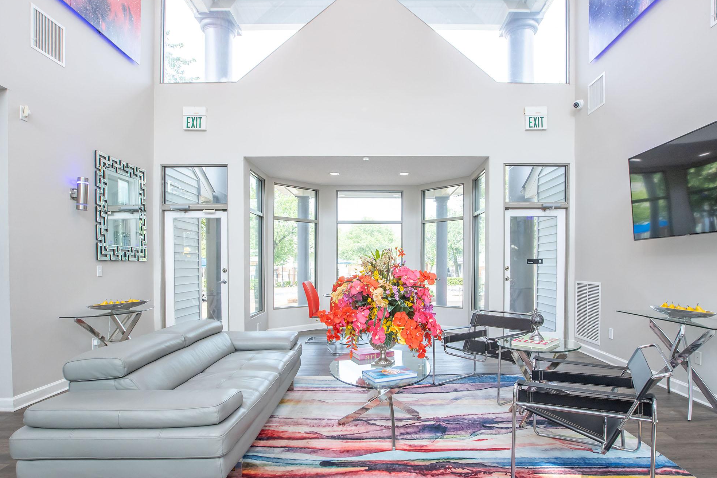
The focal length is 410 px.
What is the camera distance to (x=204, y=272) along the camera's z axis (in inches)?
222

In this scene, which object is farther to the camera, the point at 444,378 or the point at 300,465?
the point at 444,378

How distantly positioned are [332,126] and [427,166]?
5.06 ft

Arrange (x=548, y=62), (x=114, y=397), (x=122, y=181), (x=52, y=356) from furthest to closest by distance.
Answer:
(x=548, y=62) > (x=122, y=181) > (x=52, y=356) > (x=114, y=397)

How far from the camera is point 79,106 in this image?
13.4 feet

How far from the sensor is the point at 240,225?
553 cm

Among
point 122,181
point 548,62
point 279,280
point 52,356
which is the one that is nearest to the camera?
point 52,356

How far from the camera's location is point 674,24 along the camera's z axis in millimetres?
3729

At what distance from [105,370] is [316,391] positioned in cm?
184

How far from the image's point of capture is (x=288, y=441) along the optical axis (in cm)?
266

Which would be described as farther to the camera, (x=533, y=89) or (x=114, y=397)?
(x=533, y=89)

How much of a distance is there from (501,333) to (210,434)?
4.46m

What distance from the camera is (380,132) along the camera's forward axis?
216 inches

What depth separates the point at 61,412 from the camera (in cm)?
198

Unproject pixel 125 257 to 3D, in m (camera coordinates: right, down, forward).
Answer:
(-2.72, 0.23, 4.75)

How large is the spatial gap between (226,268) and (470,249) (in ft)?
12.6

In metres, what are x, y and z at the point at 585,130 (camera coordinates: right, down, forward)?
(2.91, -1.38, 5.22)

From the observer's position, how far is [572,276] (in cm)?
542

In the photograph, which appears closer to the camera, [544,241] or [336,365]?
[336,365]

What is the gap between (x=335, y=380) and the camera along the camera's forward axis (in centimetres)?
404

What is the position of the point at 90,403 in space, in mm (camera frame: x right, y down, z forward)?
(-1352, 830, 2041)

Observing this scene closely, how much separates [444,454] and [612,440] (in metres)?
0.92

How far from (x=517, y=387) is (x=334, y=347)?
3472 millimetres
